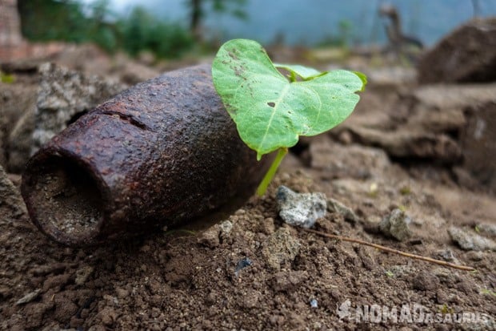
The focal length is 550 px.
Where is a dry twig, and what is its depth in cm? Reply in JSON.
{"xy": [391, 251], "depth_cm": 28.4}
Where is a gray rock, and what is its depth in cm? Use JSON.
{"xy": [55, 109], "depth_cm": 33.0}
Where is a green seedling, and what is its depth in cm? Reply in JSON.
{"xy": [279, 98], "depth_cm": 25.8}
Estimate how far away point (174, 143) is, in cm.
26.1
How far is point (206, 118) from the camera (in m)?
0.28
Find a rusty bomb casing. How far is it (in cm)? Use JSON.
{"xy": [139, 163], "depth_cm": 24.6}
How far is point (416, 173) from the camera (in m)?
0.43
